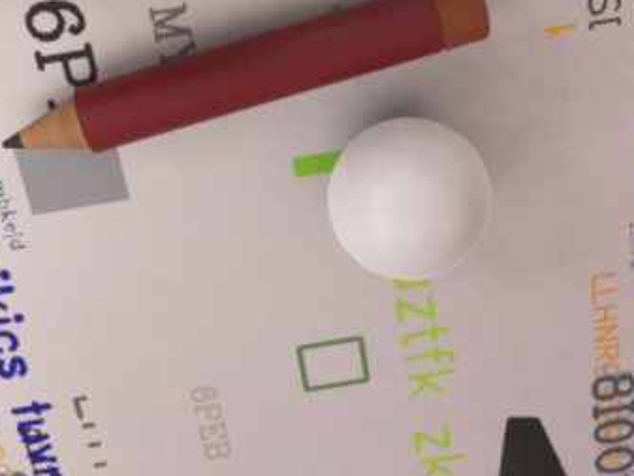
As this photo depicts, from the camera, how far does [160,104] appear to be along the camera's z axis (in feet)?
0.850

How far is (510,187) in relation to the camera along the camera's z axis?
29.4 cm

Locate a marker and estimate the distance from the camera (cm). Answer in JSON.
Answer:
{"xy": [264, 68], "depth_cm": 25.7}

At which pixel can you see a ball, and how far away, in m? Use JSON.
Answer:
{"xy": [409, 198], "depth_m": 0.251}

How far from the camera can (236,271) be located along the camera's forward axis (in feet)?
0.984

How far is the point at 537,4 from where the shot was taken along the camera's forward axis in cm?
27.2

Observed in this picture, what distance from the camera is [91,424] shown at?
1.048ft

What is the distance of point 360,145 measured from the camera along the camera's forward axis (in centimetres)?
26.2

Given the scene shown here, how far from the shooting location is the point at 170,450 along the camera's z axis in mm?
326
